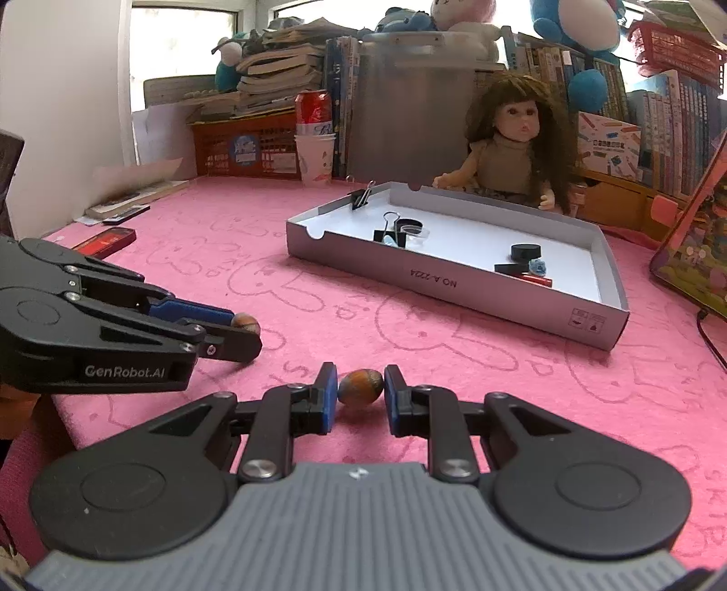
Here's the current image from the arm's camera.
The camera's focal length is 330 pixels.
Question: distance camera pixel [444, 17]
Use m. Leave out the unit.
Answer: 0.507

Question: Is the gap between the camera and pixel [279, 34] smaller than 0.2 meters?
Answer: no

